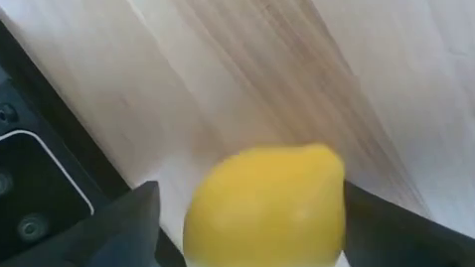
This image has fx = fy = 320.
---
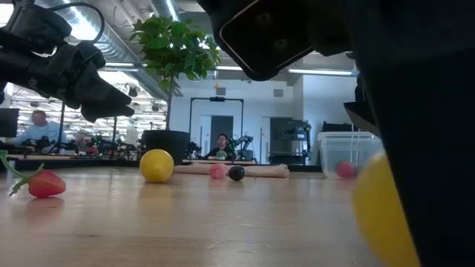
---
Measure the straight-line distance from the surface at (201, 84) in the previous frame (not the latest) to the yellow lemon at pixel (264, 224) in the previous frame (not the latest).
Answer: about 4.8cm
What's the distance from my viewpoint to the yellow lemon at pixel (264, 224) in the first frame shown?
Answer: about 9.2cm
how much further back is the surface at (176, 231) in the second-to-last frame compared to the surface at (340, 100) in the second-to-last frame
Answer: about 3.7cm
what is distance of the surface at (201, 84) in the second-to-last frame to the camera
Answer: about 10.5cm
